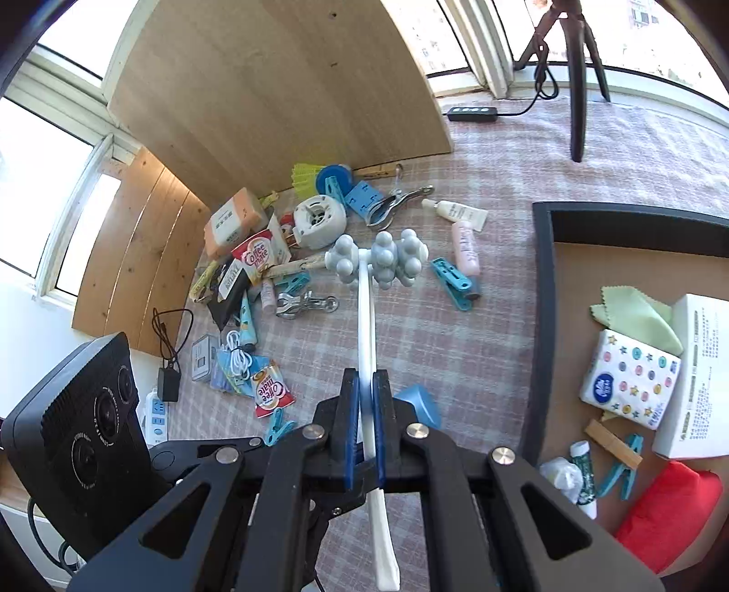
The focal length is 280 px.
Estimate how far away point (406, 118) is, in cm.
25.9
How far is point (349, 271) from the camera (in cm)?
13.7
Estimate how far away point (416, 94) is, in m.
0.227
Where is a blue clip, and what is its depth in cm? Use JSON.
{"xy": [456, 284], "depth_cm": 21.1}
